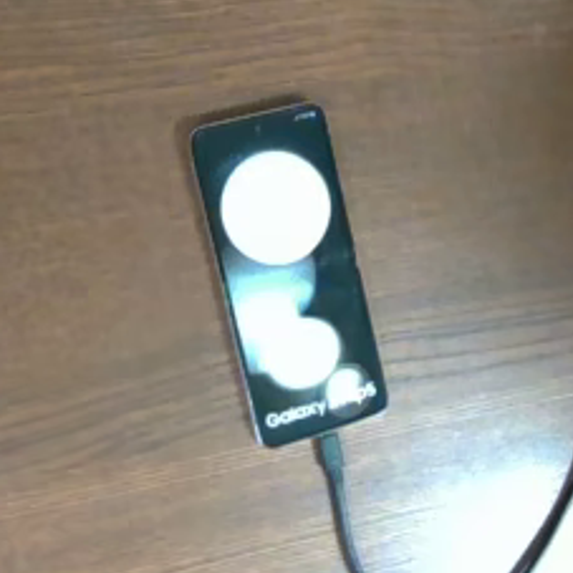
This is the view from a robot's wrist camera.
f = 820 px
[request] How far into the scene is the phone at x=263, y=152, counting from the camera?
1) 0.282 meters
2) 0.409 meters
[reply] 2) 0.409 meters
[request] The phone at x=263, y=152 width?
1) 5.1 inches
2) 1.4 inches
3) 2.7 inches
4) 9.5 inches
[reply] 3) 2.7 inches
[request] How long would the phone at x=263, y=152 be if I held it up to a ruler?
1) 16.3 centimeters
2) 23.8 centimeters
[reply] 1) 16.3 centimeters
